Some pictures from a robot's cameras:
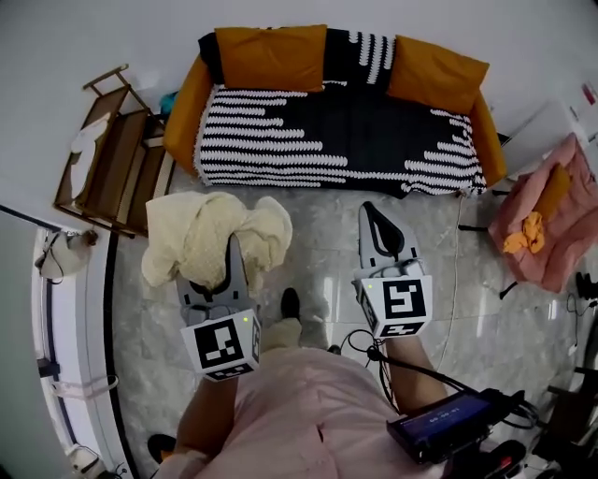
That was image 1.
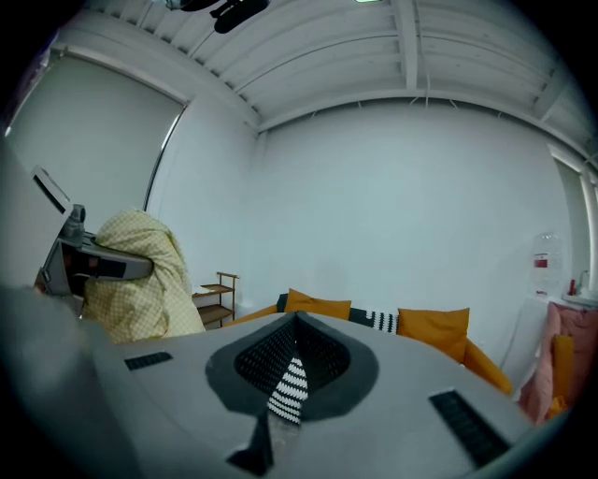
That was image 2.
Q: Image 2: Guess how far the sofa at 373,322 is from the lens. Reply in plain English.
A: It's 85 cm away.
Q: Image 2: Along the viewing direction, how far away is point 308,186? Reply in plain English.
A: Roughly 131 cm.
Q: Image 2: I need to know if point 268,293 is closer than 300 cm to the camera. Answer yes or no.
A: Yes
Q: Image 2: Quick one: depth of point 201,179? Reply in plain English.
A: Somewhere near 111 cm.
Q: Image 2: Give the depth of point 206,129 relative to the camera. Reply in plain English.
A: 105 cm.
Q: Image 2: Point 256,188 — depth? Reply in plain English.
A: I'd say 157 cm.
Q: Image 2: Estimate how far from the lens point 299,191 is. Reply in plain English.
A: Estimated at 134 cm.
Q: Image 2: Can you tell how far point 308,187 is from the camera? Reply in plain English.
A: It's 131 cm away.
